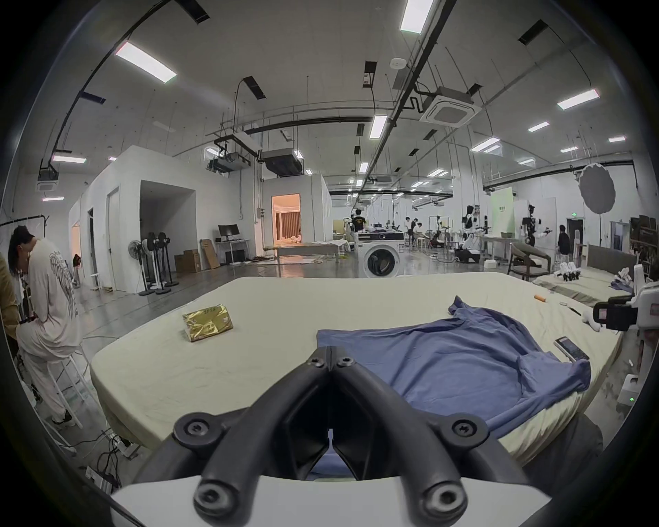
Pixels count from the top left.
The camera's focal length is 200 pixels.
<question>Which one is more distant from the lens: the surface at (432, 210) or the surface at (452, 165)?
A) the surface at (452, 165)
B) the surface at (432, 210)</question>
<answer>B)</answer>
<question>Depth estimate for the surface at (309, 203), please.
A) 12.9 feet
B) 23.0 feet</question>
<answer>B)</answer>
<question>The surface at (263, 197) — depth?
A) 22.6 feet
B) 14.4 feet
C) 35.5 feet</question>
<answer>A)</answer>
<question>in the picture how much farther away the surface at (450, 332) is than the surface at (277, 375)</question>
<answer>0.4 feet</answer>
